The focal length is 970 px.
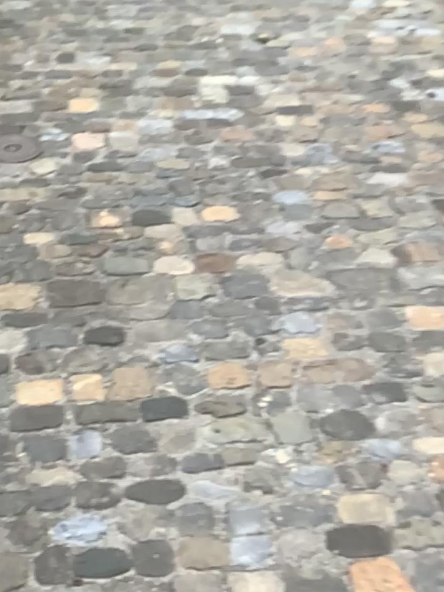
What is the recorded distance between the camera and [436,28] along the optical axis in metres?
3.97

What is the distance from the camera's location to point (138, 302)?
2400 millimetres

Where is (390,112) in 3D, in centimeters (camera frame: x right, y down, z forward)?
(56, -62, 333)

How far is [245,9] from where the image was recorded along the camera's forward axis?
3.99 metres

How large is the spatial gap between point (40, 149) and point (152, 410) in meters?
1.19

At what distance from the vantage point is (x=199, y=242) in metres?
2.63

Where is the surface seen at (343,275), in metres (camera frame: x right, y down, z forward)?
(0.31, -0.05, 2.55)

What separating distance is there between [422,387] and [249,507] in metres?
0.54

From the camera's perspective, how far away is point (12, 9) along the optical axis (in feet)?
12.7

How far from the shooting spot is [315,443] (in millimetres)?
2063

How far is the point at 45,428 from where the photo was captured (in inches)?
80.2

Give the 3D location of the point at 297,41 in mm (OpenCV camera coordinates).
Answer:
(285, -973, 3756)

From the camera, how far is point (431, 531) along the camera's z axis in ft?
6.22

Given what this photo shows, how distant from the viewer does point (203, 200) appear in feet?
9.18

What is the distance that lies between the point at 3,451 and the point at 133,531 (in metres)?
0.33
